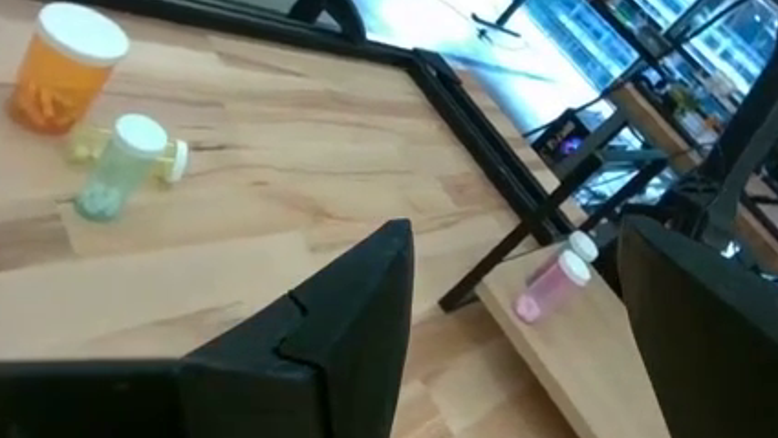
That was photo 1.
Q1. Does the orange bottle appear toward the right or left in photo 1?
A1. left

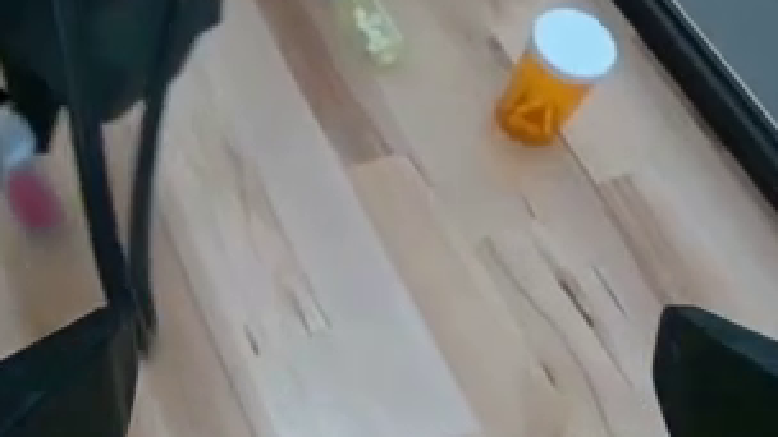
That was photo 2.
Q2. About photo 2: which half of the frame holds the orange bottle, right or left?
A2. right

